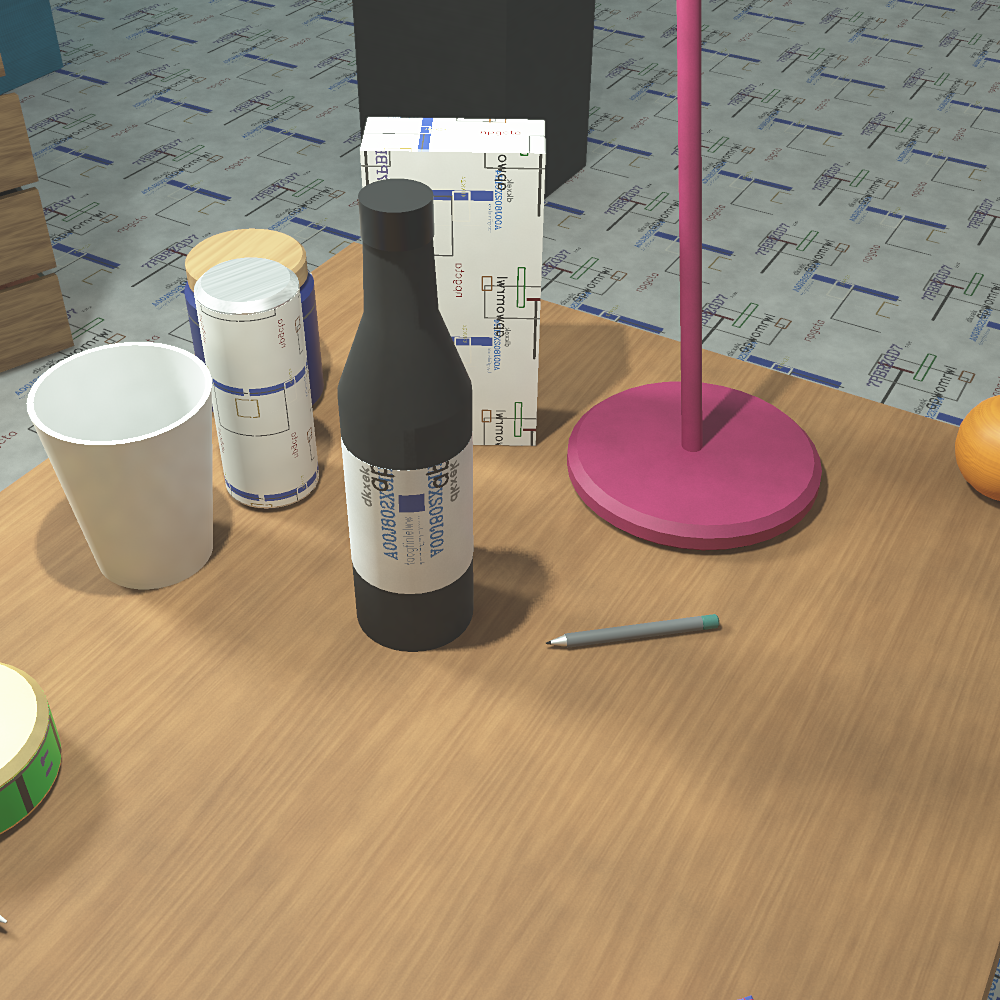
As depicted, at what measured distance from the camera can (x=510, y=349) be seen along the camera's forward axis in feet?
2.343

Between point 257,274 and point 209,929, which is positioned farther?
point 257,274

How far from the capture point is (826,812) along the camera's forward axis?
0.556 m

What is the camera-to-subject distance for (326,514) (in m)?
0.708

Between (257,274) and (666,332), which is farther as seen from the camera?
(666,332)

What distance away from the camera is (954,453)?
2.483 feet

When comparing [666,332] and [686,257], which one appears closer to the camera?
[686,257]

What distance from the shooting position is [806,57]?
319.1 cm

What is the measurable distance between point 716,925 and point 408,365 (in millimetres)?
262

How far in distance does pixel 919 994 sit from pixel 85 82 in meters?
3.025

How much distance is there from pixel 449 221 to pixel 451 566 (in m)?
0.189

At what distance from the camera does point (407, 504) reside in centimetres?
56.7

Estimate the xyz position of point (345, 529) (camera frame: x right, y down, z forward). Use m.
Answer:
(-0.085, 0.016, 0.698)

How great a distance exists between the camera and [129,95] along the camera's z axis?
2963 millimetres

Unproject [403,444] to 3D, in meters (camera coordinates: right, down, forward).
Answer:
(-0.042, -0.024, 0.545)

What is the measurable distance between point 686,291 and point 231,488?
27.3 centimetres

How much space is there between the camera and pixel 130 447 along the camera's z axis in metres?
0.588
